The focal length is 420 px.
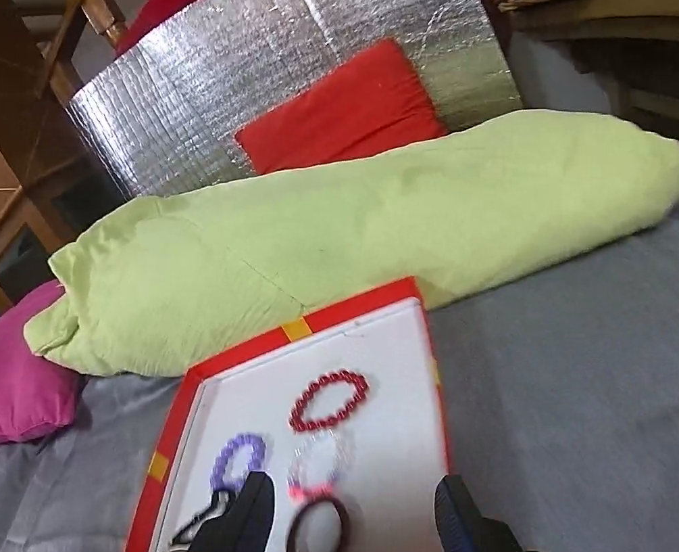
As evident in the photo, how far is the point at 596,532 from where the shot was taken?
150 millimetres

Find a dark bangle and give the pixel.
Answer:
(318, 536)

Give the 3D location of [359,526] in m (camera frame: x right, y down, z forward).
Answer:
(0.012, 0.146, 0.213)

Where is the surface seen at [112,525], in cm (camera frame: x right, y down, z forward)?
(-24.1, 24.1, 32.3)

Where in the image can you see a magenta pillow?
(6, 384)

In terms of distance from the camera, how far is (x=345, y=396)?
315mm

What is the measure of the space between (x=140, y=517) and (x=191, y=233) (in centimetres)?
29.6

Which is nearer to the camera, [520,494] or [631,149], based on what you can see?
[520,494]

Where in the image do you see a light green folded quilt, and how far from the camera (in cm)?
(378, 215), 37.9 cm

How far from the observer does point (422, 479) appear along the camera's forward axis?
22.2 centimetres

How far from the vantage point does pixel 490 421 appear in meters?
0.24

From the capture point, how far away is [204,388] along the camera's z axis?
43.5 centimetres

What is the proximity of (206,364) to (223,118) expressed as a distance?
70.0 centimetres

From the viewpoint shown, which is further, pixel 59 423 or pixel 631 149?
pixel 59 423

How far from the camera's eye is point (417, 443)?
24.7 centimetres

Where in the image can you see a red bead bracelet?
(330, 401)

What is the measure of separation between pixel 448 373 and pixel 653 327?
165mm

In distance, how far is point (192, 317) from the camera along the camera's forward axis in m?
0.43

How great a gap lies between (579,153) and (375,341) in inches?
10.02

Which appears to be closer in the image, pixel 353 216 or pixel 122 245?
pixel 353 216

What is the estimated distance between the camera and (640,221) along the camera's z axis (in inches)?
12.14
